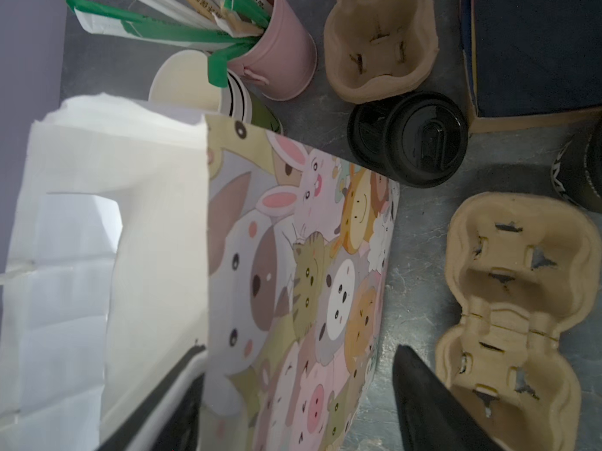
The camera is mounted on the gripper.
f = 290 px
- Up-down offset from the TCP line to the black cup @ [409, 131], per the wrist camera?
- 1.8 centimetres up.
- How far away along the pointing direction is the black cup @ [409, 131] from the gripper fingertips?
- 21.2 centimetres.
- Which way, and how far, should the hand shift sideways to be centered on the black cup @ [409, 131]?
- 10.4 centimetres right.
